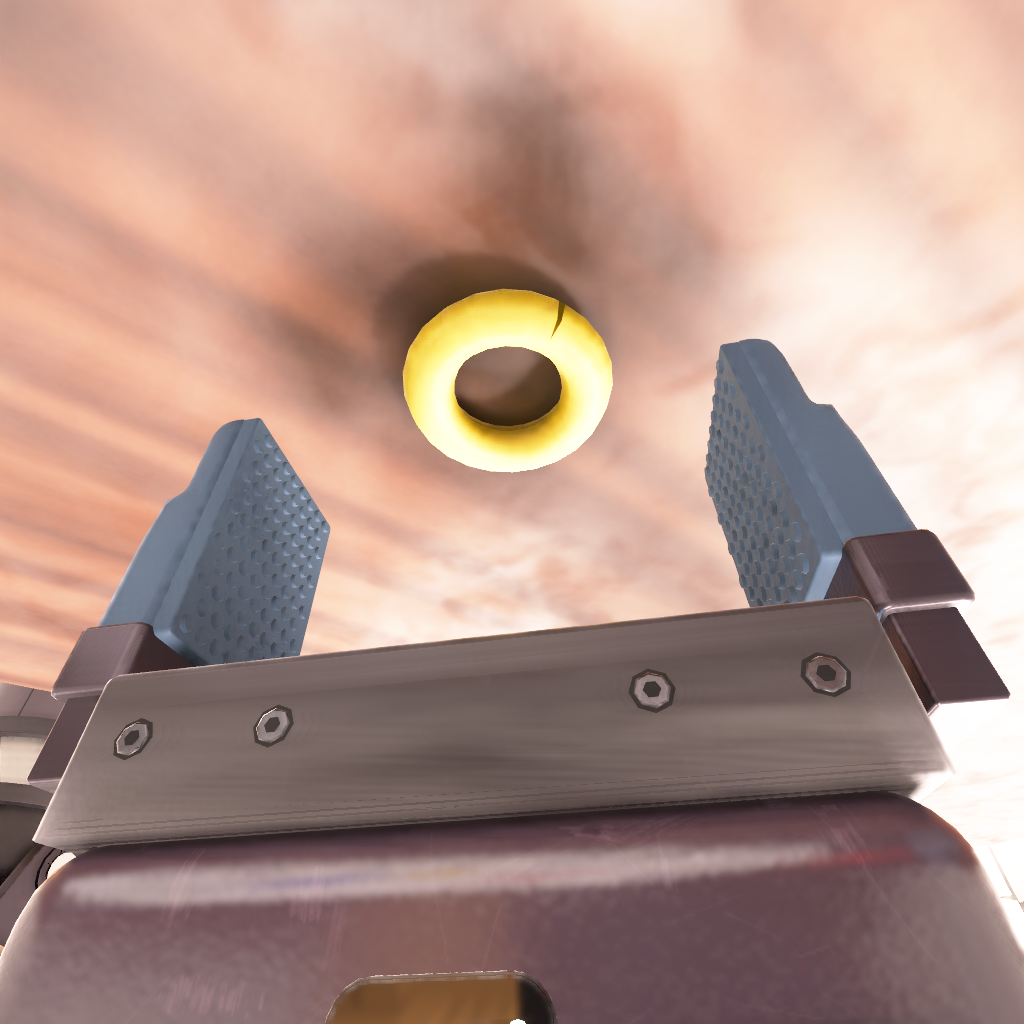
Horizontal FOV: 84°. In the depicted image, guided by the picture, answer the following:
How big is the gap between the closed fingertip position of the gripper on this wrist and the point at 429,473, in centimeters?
6.6

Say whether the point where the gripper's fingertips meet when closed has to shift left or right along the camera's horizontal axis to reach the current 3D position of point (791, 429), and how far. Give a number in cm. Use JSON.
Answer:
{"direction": "right", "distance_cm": 4.8}

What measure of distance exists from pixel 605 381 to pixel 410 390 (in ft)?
0.170

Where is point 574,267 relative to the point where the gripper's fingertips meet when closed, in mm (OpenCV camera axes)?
(19, -46, 10)

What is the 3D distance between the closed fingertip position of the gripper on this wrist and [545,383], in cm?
4.4

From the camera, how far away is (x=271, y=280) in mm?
141

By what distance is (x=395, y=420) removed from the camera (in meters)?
0.175

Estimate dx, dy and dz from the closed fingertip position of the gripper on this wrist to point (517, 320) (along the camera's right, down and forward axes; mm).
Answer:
(5, -31, 6)

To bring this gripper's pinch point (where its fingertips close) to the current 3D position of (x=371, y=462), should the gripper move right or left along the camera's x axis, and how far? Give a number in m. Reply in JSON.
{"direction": "left", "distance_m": 0.043}

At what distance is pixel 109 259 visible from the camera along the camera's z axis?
0.137 meters

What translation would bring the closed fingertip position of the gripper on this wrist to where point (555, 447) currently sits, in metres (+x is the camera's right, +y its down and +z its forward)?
(0.016, -0.004, 0.036)

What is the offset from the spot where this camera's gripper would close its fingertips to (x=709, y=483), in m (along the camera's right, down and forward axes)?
(0.050, 0.008, 0.004)

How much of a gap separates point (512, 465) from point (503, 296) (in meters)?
0.051

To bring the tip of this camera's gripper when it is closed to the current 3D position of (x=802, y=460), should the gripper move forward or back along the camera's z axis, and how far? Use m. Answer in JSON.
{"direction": "back", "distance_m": 0.043}

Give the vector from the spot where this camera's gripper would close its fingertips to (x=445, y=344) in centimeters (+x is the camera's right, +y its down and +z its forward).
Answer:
(-1.3, -2.7, 1.0)

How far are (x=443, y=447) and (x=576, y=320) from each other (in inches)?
2.06

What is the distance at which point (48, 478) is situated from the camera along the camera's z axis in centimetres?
19.0

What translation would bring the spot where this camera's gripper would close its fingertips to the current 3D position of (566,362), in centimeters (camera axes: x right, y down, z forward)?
(1.7, -2.4, 1.5)

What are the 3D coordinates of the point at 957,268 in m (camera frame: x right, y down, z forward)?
(0.111, -0.061, 0.143)

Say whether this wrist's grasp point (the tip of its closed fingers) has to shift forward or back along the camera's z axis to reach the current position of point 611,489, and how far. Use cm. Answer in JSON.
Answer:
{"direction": "forward", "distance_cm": 6.9}
